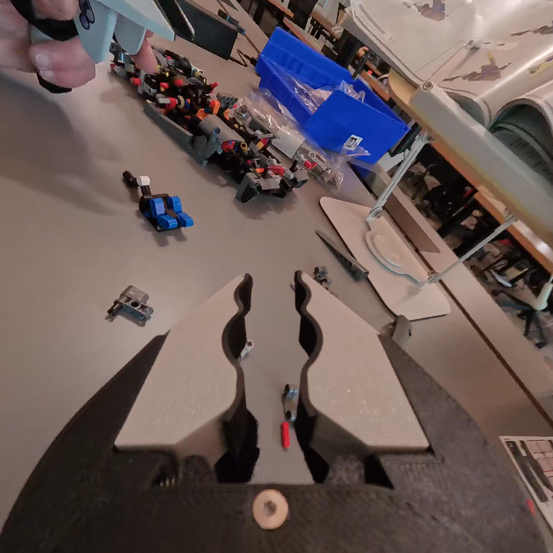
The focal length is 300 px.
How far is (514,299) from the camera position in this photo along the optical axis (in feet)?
10.01

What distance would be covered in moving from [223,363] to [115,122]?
34.3 cm

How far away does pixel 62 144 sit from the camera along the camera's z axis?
0.27 m

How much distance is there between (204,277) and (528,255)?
1947mm

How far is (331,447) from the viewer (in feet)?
0.22

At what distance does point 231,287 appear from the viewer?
0.386 feet

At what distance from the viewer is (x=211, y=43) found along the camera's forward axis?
2.151 ft

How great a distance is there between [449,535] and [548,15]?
0.53 meters

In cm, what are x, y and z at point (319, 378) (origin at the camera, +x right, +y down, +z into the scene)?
(1.1, 2.8, 7.7)

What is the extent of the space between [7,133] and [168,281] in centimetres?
17.3

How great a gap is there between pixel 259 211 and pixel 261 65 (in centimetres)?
43.4

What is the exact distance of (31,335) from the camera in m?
0.16

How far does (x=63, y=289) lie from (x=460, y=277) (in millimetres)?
619

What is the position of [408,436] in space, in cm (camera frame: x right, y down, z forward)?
(2.9, 3.6, 6.2)

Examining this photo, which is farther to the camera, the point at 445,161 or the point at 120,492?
the point at 445,161

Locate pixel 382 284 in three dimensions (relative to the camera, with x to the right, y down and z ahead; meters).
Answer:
(0.140, 0.014, 0.391)

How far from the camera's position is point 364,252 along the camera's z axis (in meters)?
0.42

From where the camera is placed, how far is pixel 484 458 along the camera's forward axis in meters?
0.06

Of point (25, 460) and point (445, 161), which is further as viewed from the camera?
point (445, 161)

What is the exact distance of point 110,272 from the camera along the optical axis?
207 mm

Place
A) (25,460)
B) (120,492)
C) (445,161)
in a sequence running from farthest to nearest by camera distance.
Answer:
(445,161)
(25,460)
(120,492)

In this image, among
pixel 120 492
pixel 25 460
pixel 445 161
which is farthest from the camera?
pixel 445 161
